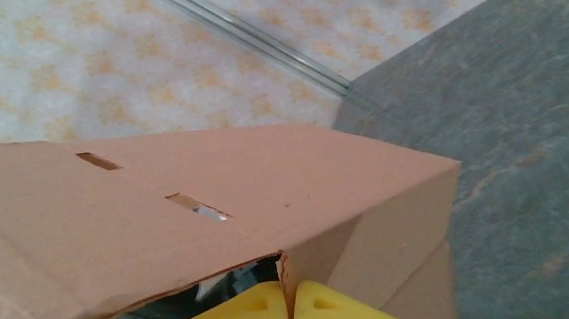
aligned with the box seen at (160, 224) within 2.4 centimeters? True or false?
False
